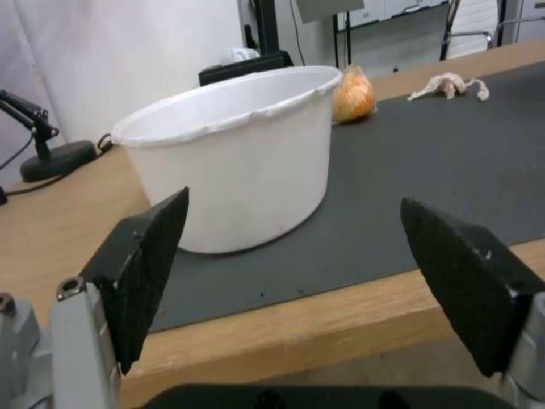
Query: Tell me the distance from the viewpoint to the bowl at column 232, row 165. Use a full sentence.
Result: By my estimate, the bowl at column 232, row 165 is 204 millimetres from the camera.
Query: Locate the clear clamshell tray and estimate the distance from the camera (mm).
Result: I'd need a view that shows the clear clamshell tray, and this one doesn't.
